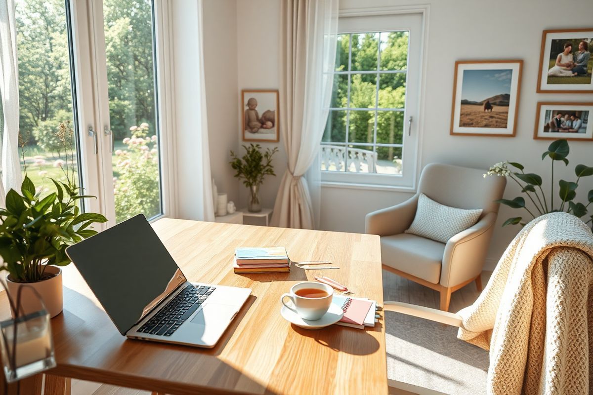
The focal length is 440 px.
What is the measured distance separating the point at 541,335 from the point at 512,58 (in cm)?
276

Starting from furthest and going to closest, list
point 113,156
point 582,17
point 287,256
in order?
point 582,17
point 113,156
point 287,256

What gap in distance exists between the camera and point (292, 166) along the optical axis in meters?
3.82

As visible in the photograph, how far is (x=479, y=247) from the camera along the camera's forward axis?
112 inches

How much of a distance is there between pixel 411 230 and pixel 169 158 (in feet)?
6.12

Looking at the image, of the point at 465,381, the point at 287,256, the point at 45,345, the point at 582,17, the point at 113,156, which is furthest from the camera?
the point at 582,17

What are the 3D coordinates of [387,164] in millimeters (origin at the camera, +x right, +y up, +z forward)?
(794, 286, 3811)

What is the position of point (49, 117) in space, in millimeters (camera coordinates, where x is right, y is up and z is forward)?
(-1179, 381, 2090)

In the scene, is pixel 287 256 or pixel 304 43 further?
pixel 304 43

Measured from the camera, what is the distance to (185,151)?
10.7 ft

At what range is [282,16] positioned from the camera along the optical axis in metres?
3.65

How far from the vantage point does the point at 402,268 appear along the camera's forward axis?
9.61ft

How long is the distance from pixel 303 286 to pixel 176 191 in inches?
94.8

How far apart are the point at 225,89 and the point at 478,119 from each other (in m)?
2.07

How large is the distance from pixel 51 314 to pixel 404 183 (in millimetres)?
3118

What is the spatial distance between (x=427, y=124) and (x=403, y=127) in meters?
0.21

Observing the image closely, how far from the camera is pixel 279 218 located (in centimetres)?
390

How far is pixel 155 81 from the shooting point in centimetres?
305

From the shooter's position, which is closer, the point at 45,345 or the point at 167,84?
the point at 45,345

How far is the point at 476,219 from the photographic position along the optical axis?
2971 mm

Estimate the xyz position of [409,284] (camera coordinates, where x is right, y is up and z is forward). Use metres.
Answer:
(0.86, -0.66, 3.35)

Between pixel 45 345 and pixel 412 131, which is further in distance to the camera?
pixel 412 131

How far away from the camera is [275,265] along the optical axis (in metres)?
1.41
